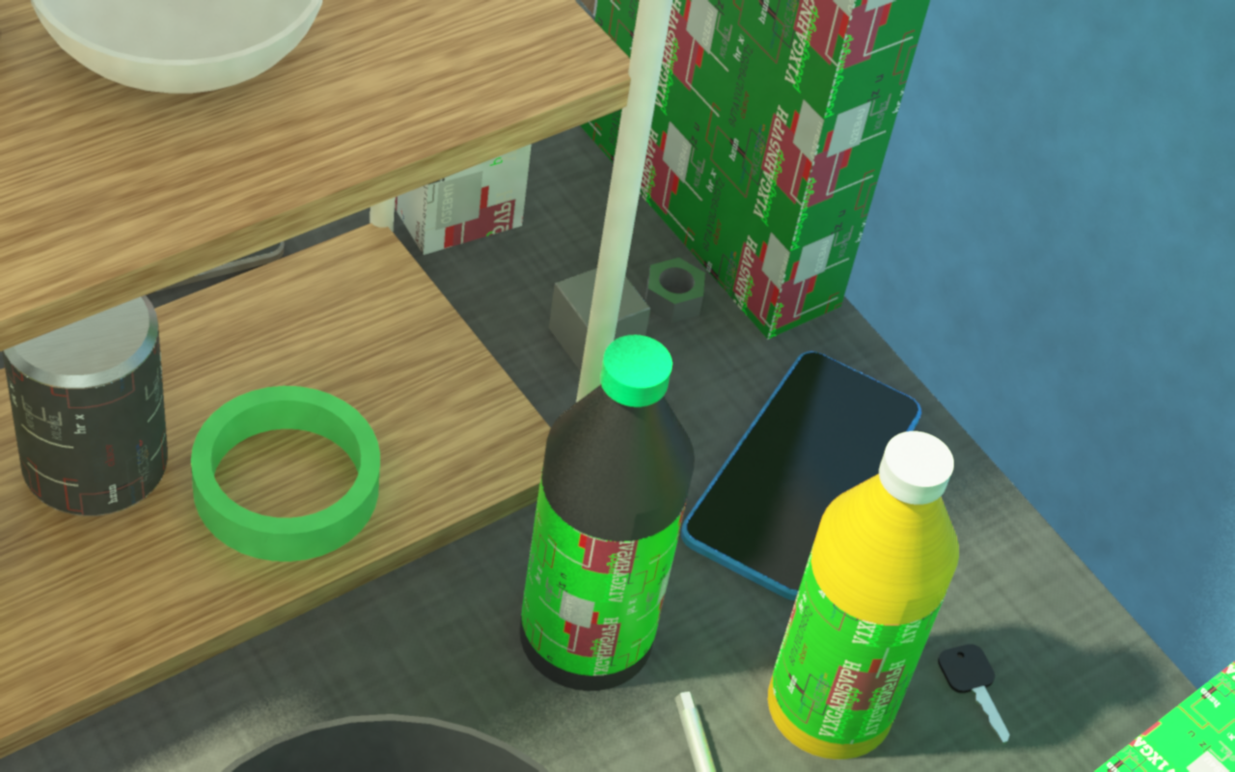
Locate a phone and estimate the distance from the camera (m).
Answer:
[796, 470], 1.168 m

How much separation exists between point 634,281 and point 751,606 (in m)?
0.232

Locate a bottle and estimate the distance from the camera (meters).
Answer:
[866, 603], 0.962 meters

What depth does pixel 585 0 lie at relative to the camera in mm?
2673

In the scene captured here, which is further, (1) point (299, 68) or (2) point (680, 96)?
(2) point (680, 96)

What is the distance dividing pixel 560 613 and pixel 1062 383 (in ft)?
1.993

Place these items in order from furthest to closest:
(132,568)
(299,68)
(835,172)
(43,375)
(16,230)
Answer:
(835,172) > (132,568) > (43,375) > (299,68) > (16,230)

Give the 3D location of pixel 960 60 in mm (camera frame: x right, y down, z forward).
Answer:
(238, -226, 1482)

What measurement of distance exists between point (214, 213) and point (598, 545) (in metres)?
0.244

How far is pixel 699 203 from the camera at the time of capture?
1.245 m

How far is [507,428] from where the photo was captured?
3.783 feet

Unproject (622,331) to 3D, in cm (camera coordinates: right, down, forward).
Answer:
(0.3, -3.0, 119.3)

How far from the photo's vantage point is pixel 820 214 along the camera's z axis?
1.171m

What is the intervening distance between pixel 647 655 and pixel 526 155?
0.313 meters

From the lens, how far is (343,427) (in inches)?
43.97

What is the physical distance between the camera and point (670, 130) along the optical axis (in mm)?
1242

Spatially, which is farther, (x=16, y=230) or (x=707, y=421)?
(x=707, y=421)

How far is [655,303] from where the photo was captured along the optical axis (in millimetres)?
1234

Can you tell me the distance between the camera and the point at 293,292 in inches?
47.15
